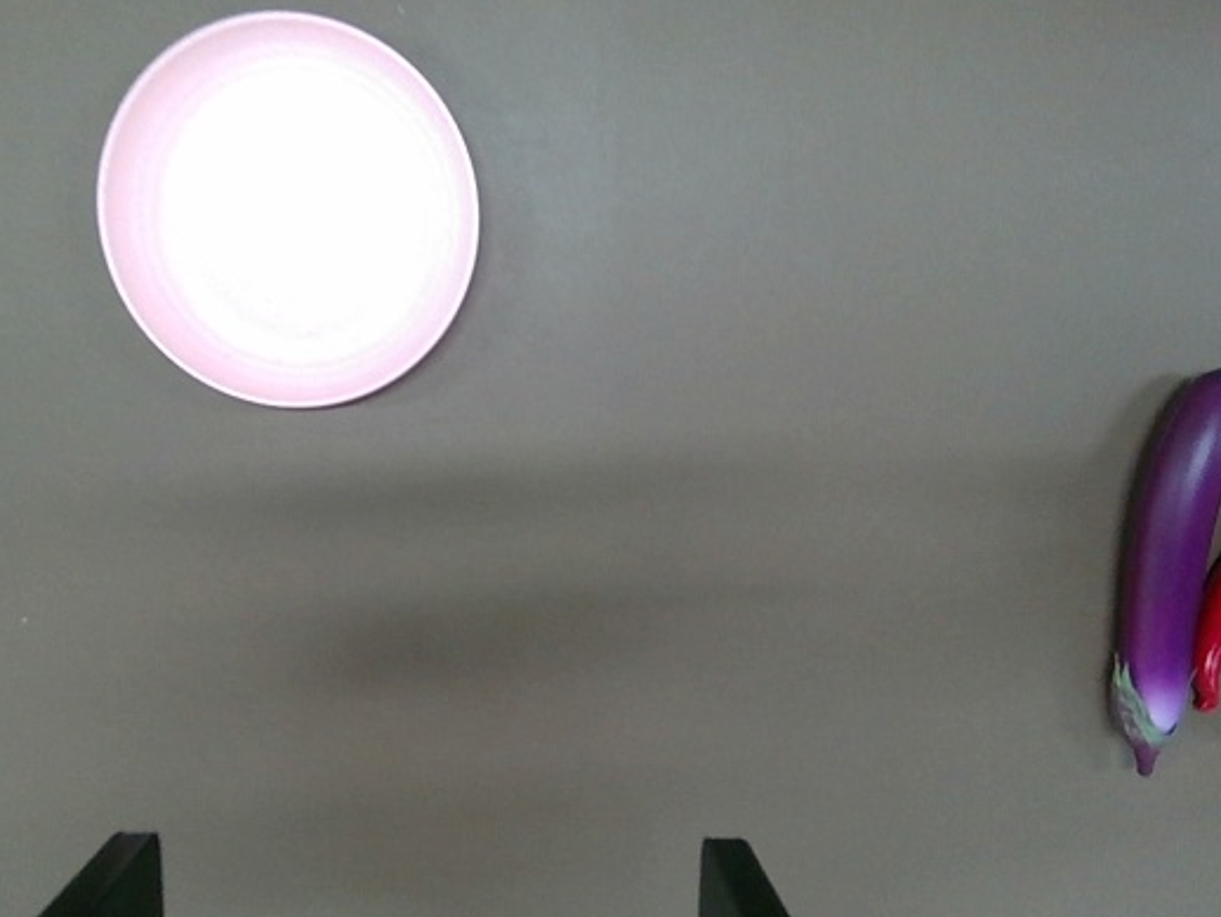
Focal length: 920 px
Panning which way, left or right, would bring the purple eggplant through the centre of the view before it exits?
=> right
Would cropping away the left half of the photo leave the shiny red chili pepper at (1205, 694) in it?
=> yes
